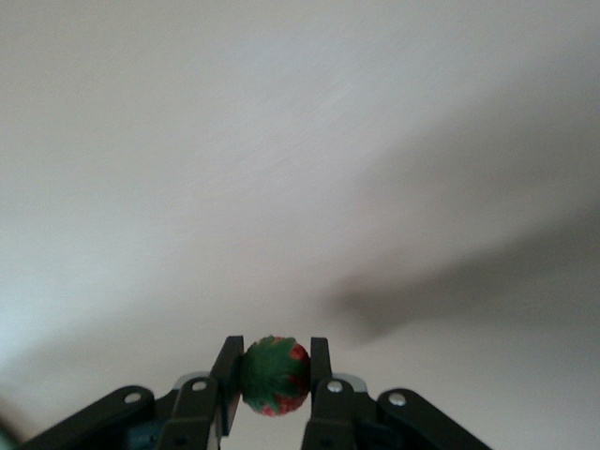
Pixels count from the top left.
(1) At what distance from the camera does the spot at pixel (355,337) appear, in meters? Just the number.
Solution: 0.216
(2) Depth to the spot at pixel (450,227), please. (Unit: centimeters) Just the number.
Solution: 18.1
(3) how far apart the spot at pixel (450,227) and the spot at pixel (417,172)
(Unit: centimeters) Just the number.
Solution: 3.2
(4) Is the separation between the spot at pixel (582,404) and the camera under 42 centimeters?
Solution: yes
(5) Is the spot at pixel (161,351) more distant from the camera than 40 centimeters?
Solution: no
